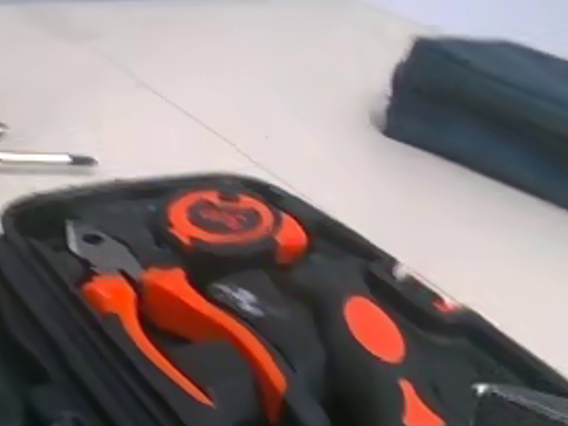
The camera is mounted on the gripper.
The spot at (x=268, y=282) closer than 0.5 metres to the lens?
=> yep
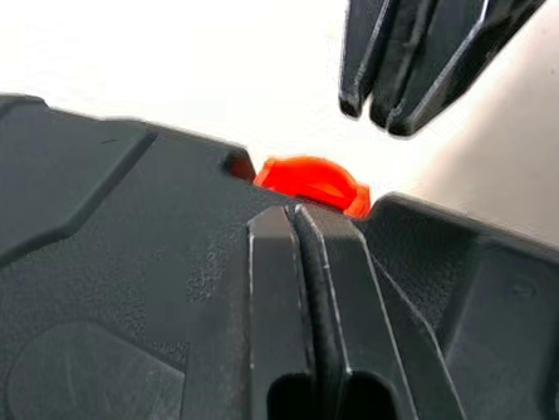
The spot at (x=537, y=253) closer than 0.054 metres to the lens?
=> nope
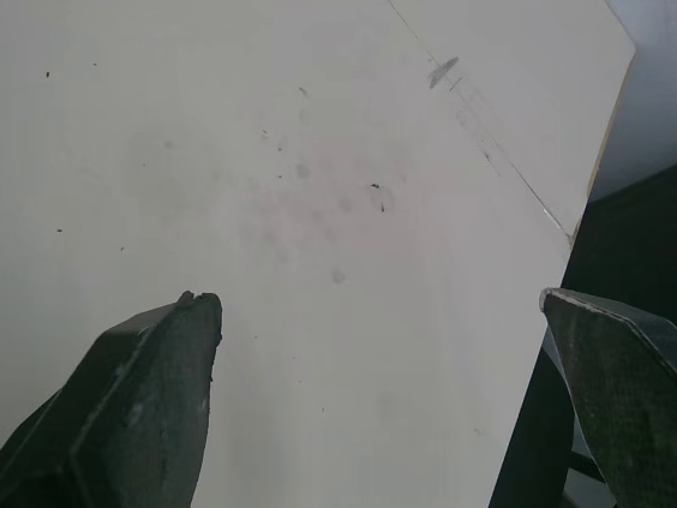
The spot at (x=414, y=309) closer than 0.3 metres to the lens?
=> yep
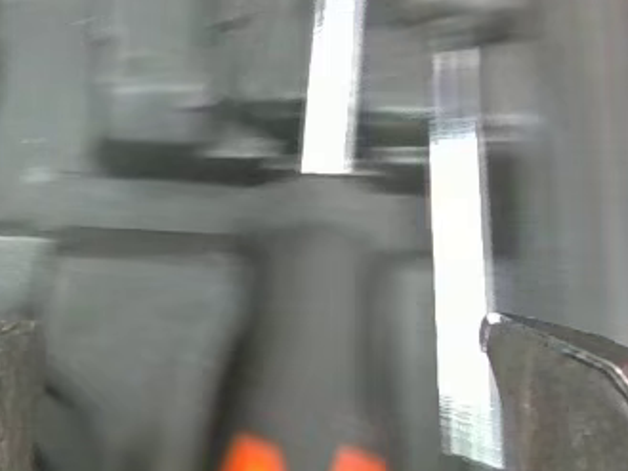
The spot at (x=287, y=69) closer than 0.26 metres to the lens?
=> yep
